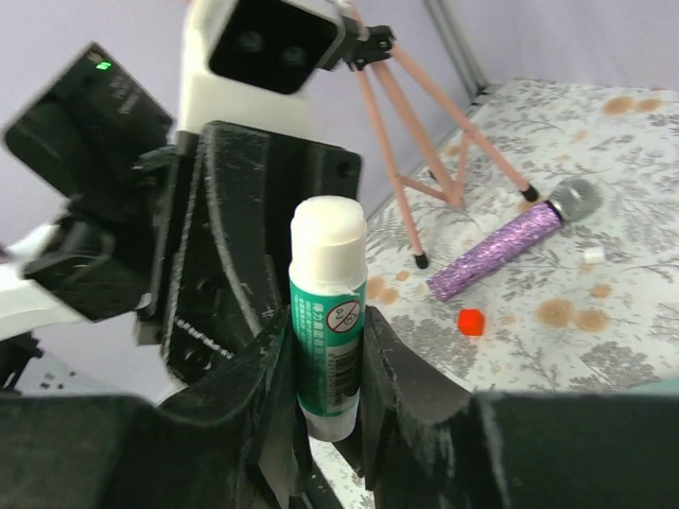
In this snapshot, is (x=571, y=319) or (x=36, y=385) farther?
(x=571, y=319)

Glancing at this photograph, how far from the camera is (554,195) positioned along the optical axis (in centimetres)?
58.4

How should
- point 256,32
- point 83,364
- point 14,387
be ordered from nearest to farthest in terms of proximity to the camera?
point 256,32 < point 14,387 < point 83,364

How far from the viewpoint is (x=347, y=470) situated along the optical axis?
1.841 feet

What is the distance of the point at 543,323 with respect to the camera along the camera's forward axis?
0.535 m

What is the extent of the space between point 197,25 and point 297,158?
61mm

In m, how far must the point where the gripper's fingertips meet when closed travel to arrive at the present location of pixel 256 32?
0.103

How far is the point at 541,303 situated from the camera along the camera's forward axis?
0.552 m

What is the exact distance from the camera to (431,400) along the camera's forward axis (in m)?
0.074

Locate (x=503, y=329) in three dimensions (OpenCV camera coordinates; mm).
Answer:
(199, 91, 560)

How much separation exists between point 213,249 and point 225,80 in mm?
65

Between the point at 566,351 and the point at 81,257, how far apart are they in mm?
476

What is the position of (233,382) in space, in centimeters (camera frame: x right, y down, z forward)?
(-2.0, 2.4, 8.4)

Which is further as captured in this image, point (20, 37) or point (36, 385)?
point (20, 37)

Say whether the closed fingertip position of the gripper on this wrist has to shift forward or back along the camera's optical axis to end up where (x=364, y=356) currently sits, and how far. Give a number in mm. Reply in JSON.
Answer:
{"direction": "back", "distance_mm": 28}

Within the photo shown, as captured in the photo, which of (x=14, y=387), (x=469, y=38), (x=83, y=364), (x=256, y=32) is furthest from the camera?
(x=469, y=38)

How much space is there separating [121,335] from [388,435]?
808 millimetres

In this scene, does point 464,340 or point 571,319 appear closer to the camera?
point 571,319

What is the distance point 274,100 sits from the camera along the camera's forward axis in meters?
0.187

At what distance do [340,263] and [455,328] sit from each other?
527mm

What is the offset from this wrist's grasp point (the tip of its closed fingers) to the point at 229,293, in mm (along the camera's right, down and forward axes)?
(-38, -5, 25)

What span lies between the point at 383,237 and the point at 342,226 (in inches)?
27.44

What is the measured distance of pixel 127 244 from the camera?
0.254 m

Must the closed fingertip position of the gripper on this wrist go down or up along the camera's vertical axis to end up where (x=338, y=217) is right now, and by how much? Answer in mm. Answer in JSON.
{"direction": "up", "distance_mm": 28}

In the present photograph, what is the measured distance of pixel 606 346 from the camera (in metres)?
0.481

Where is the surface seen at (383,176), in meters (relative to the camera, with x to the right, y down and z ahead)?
(0.087, -0.156, 0.922)

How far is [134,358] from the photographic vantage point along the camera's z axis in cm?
80.5
